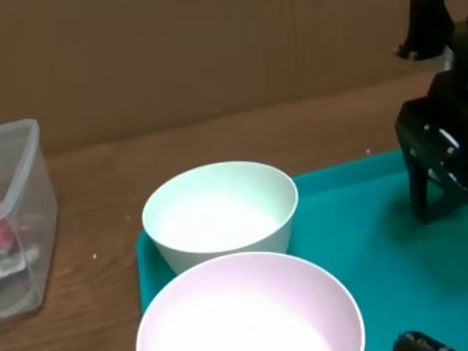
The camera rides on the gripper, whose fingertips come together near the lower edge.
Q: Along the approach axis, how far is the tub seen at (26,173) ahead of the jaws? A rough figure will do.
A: 10 in.
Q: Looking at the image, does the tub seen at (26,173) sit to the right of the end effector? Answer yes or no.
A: No.
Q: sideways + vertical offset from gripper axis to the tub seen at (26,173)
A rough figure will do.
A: Left 4 in / down 3 in.
